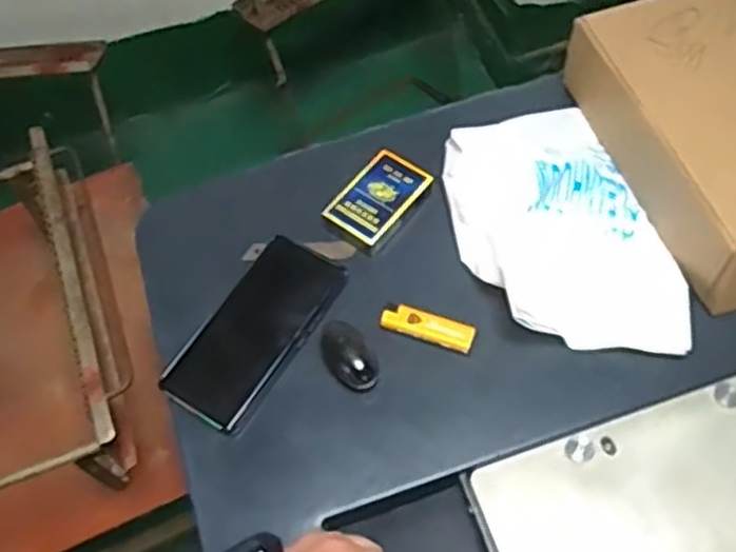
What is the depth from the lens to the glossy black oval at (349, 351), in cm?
61.1
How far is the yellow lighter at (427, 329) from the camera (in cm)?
62.9
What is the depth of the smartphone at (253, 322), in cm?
63.8
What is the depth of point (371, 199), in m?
0.68
